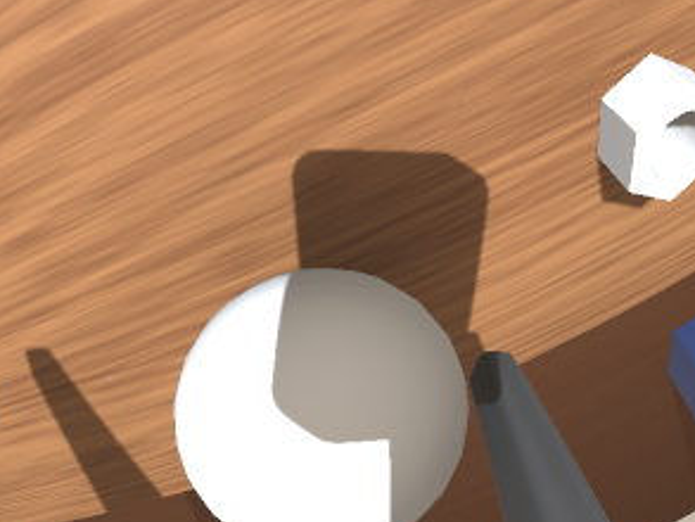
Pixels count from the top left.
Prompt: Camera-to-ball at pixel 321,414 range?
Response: 99 mm.

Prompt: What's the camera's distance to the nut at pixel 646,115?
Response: 118 mm.

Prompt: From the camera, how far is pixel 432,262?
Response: 147 mm.

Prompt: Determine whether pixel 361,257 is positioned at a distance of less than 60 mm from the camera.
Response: No.

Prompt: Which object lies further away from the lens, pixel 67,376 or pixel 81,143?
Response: Pixel 67,376.

